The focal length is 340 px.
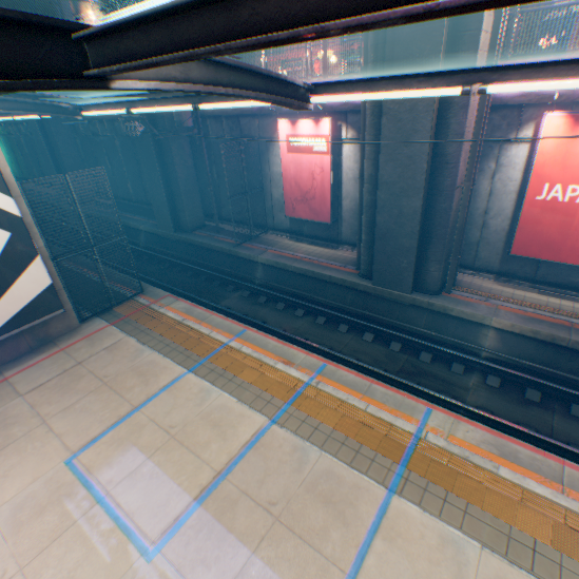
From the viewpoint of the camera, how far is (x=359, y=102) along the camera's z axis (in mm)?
12779

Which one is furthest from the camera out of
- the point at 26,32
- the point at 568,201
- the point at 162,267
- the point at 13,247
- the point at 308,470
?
the point at 162,267

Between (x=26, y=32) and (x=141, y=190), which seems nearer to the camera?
(x=26, y=32)

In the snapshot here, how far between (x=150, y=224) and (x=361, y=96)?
19957 millimetres

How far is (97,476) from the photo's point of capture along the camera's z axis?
22.9ft

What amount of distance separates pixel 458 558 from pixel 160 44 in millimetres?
7473

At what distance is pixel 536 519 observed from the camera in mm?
5725

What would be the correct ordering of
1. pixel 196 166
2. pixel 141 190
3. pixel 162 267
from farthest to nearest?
pixel 141 190, pixel 196 166, pixel 162 267

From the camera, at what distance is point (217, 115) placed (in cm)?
1725

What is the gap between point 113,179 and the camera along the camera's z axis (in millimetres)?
26786

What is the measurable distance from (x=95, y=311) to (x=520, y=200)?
1492 cm

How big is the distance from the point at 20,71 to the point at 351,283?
12.1 m

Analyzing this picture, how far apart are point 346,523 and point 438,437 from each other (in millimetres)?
2715

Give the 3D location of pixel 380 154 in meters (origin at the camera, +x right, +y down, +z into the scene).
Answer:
(2.90, -4.31, 10.67)

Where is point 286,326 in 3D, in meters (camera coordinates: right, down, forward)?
(-0.11, 1.43, 13.16)

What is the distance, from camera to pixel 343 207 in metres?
15.4

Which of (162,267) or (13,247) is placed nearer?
(13,247)

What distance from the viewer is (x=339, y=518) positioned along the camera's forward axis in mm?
5959

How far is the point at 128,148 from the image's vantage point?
23.7 metres

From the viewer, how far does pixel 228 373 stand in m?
9.33

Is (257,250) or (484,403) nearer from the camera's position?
(484,403)

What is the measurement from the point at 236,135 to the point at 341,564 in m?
17.5

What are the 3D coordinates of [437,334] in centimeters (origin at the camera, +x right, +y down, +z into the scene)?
(515, 157, 1169)
